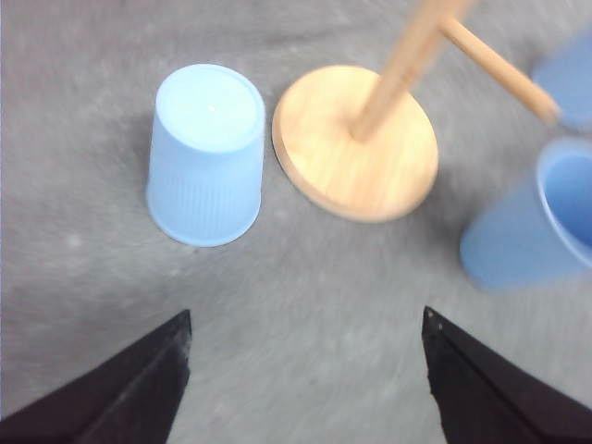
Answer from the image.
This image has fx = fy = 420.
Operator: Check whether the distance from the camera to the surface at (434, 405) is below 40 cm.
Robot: Yes
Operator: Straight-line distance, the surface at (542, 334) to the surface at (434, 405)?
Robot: 11.9 cm
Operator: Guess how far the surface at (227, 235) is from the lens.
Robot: 30.6 cm
